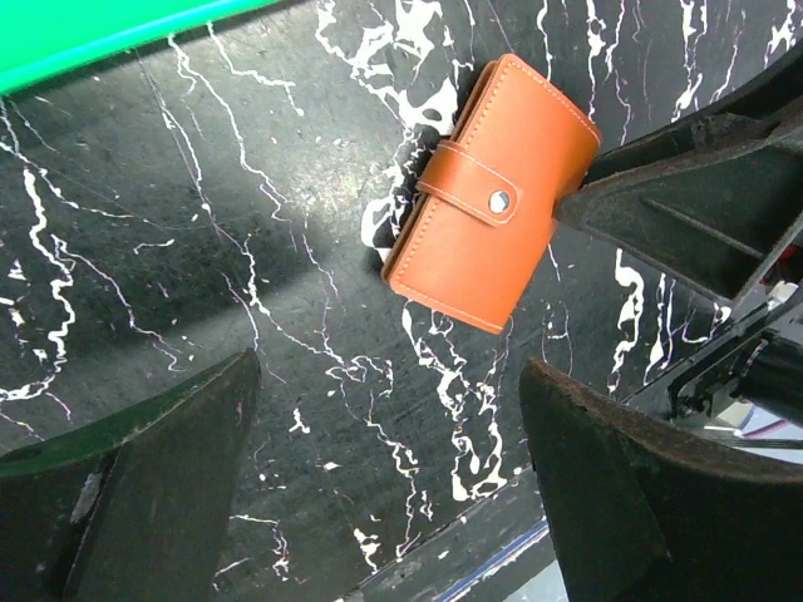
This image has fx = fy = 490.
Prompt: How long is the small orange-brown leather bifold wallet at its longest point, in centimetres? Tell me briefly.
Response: Roughly 10.3 cm.

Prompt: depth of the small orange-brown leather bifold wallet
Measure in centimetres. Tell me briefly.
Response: Depth: 20.3 cm.

